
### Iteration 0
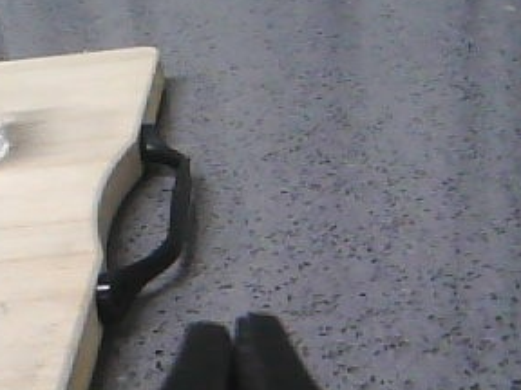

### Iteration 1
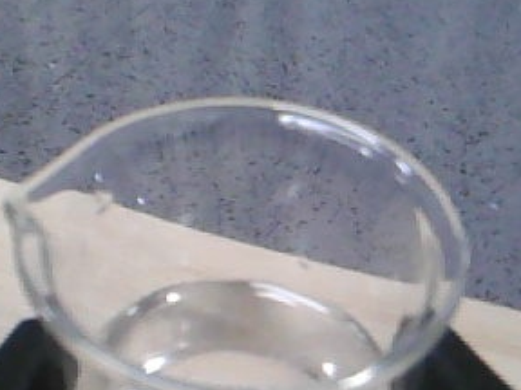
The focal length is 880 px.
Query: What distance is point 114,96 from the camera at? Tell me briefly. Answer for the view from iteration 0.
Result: Around 14.6in.
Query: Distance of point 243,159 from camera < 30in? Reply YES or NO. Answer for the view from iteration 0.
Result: YES
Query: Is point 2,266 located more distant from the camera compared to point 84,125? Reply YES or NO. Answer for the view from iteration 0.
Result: NO
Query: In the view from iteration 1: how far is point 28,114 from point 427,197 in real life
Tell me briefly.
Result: Straight line: 6.7in.
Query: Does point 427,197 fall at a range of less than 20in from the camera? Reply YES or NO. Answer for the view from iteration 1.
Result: YES
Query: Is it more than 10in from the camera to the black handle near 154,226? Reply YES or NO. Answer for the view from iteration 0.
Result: YES
